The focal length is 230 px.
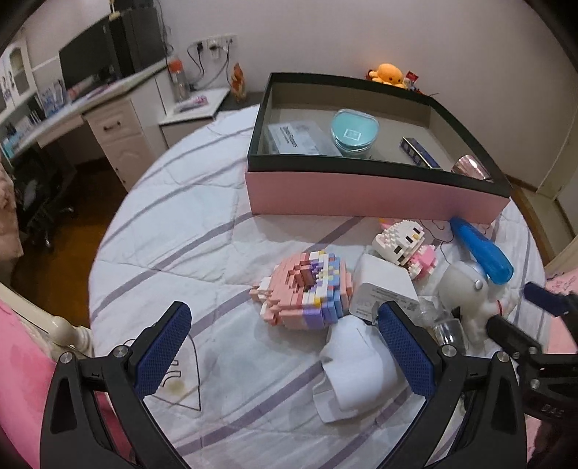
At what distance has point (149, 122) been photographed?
807 millimetres

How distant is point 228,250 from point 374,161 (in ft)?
0.414

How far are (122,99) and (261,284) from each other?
3.289 feet

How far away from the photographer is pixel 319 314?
0.112 m

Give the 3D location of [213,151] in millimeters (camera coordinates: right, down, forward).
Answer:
(-88, -99, 243)

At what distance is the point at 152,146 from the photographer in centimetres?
87.0

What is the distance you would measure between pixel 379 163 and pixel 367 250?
68mm

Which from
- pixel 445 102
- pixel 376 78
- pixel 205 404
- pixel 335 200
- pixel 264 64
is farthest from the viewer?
pixel 445 102

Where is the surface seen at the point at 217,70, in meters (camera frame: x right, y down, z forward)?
(-0.401, -0.944, 0.992)

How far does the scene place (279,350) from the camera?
127 millimetres

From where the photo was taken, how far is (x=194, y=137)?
0.266 metres

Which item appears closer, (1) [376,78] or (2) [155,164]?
(2) [155,164]

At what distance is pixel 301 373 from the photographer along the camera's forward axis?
118 millimetres

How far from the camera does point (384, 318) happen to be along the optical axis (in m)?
0.099

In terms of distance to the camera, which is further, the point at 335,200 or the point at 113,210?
the point at 113,210

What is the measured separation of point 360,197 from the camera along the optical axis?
0.565 feet

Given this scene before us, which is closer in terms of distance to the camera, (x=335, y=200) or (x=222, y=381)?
(x=222, y=381)

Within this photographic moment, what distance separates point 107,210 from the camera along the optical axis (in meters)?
1.134

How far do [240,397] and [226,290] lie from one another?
0.074 meters

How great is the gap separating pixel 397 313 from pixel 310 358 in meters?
0.063

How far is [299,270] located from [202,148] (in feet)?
0.663

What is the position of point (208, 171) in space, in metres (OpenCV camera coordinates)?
(-0.085, -0.067, 0.221)

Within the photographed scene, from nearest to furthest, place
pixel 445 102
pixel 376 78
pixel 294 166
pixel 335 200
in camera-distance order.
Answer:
pixel 294 166 < pixel 335 200 < pixel 376 78 < pixel 445 102
